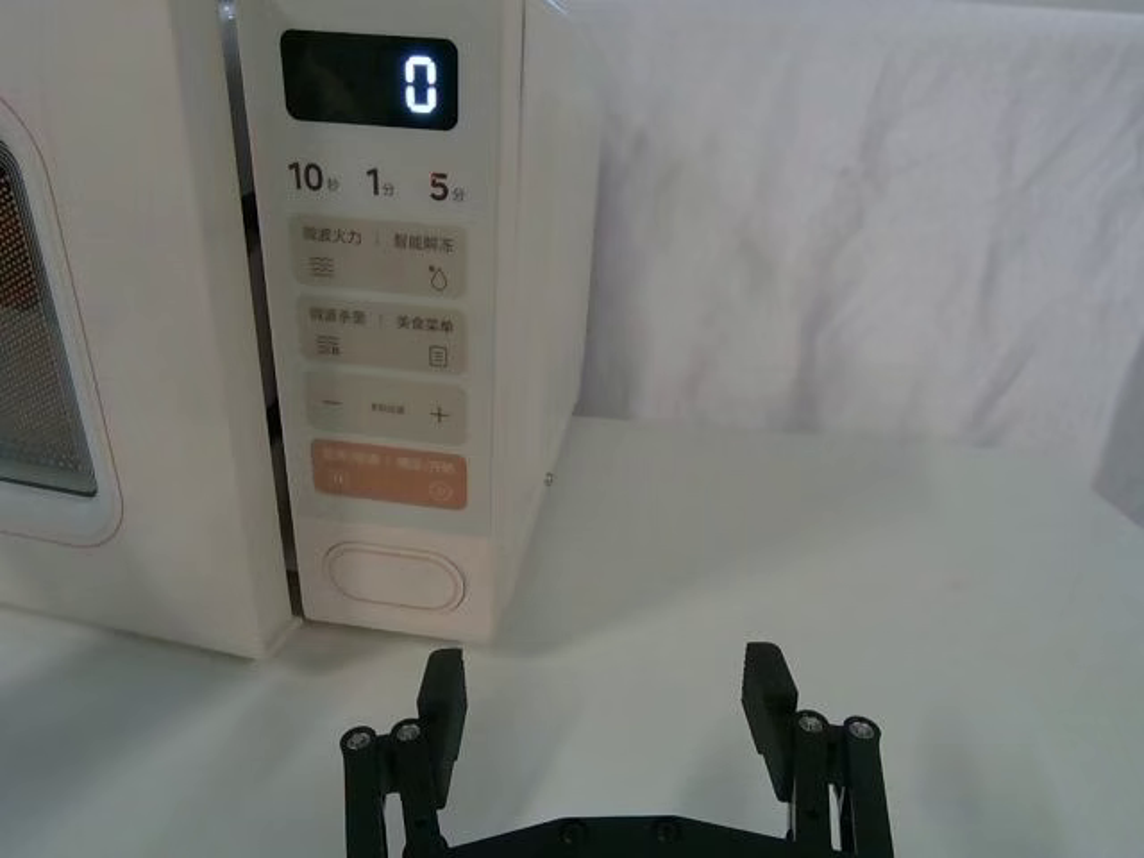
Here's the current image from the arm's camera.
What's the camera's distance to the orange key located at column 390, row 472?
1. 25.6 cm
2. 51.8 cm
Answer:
1
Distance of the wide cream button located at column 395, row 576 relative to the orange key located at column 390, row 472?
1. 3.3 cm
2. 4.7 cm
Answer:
2
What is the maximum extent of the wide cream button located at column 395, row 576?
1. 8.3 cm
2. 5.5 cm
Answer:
2
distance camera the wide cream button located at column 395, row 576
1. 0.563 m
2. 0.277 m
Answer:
2
